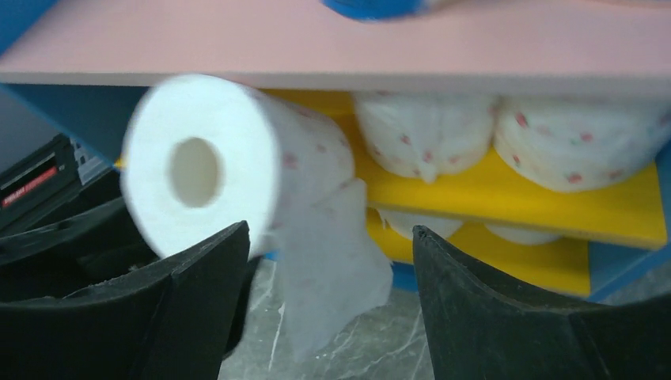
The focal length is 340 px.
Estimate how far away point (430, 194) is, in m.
0.26
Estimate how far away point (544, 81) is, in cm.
13.8
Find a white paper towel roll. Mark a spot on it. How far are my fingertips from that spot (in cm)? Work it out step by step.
Where the fingertips would meet: at (328, 231), depth ≈ 14.9 cm
White paper towel roll: at (236, 157), depth ≈ 17.5 cm
Ahead = object depth - fingertip depth = 17.5 - 14.9 = 2.6 cm
Right of the fingertips ≈ -4.8 cm
Down from the fingertips ≈ -3.4 cm
Straight-line distance = sqrt(ahead^2 + right^2 + down^2) = sqrt(2.6^2 + (-4.8)^2 + (-3.4)^2) = 6.4 cm
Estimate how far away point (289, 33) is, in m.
0.19
